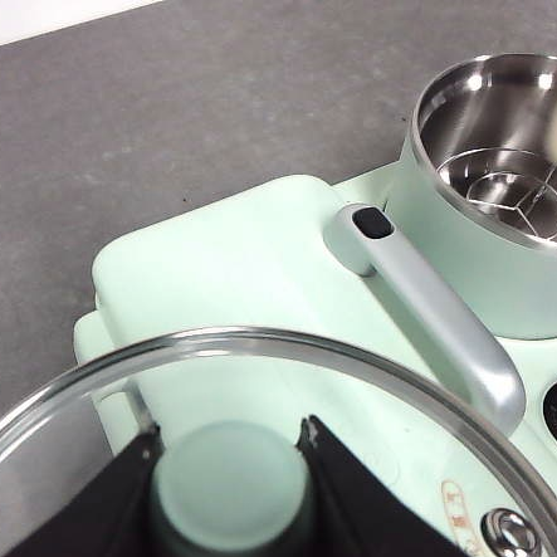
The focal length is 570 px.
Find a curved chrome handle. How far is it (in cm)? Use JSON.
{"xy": [363, 239], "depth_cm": 29.8}
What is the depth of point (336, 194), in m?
0.363
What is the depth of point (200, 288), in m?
0.324
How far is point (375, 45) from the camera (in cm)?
59.9
